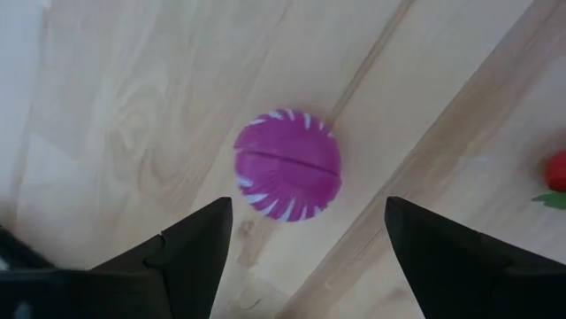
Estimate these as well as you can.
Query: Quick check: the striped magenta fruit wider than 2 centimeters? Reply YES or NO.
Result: YES
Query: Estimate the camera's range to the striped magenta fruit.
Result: That's 12.8 centimeters.
